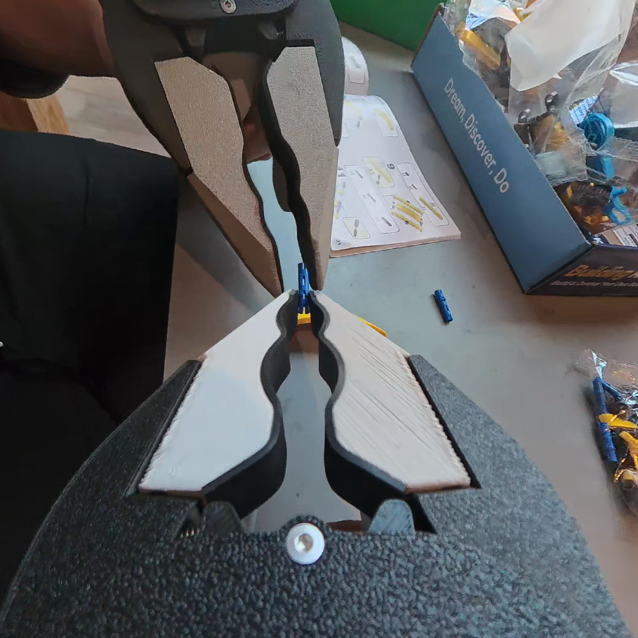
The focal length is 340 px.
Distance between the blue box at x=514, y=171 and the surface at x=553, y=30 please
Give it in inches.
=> 3.4 in
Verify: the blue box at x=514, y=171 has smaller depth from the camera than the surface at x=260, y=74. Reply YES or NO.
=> NO
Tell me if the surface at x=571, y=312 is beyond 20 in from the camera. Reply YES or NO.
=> NO
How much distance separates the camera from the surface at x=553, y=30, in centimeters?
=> 23.4 cm
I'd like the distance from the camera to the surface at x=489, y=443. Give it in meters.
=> 0.073 m
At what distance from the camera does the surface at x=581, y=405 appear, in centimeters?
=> 23.3 cm
